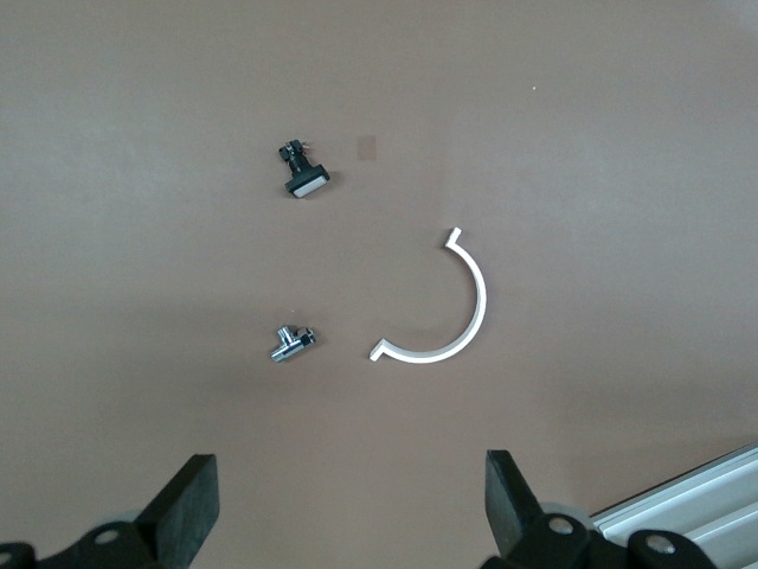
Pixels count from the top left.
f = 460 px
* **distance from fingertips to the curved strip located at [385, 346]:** 16.4in
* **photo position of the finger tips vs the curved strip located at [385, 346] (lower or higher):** lower
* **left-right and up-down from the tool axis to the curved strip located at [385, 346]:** 0.5in right / 1.8in down
